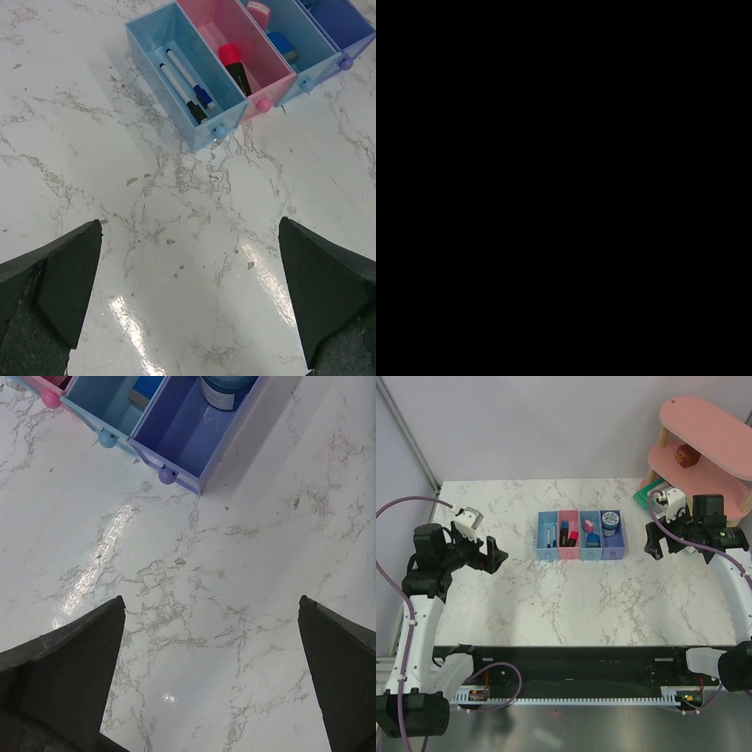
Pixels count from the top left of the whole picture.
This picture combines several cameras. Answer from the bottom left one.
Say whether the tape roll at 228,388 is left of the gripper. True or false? false
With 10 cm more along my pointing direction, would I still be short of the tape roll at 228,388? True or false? true
